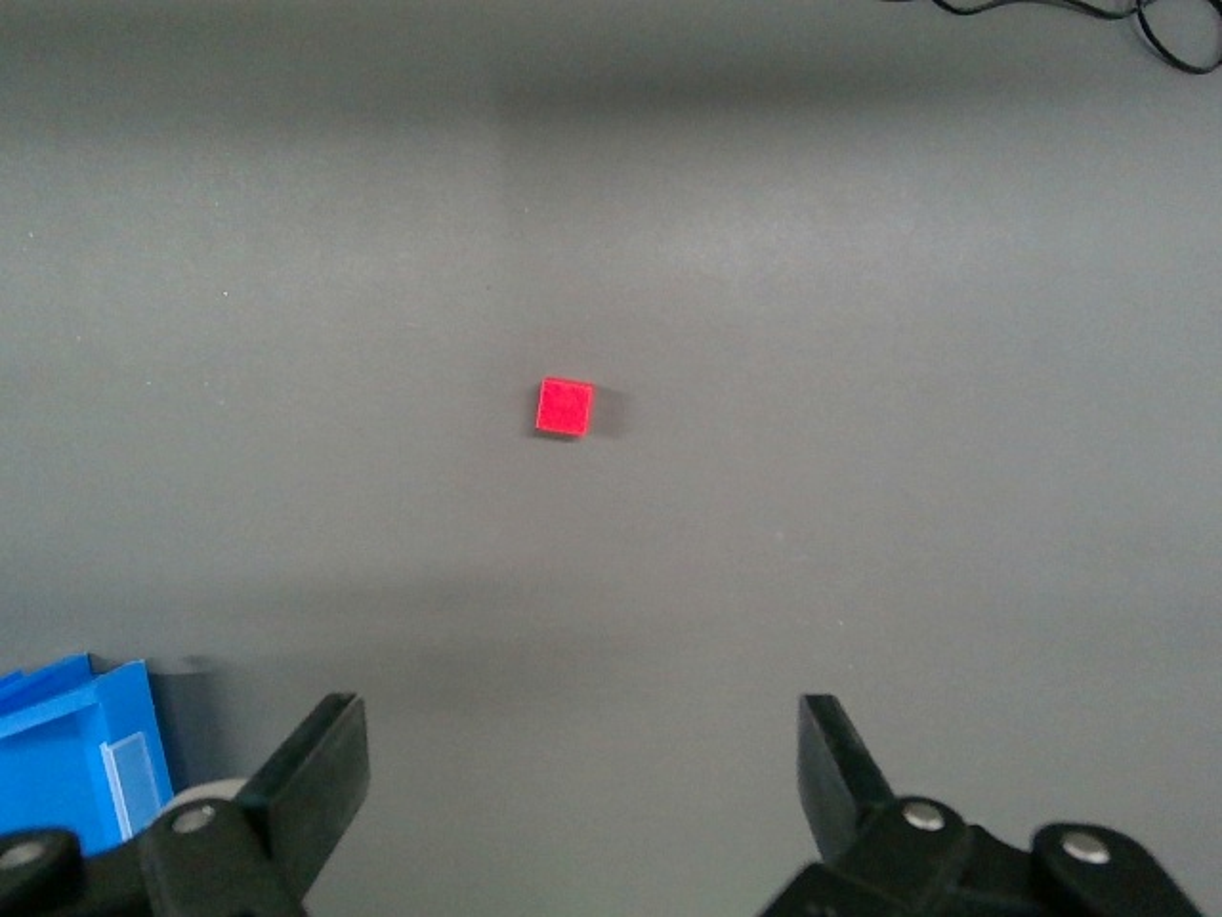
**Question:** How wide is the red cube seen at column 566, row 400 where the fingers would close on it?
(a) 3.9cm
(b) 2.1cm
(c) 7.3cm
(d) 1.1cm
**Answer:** a

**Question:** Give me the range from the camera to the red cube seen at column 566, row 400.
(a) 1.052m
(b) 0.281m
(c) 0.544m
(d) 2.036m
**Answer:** c

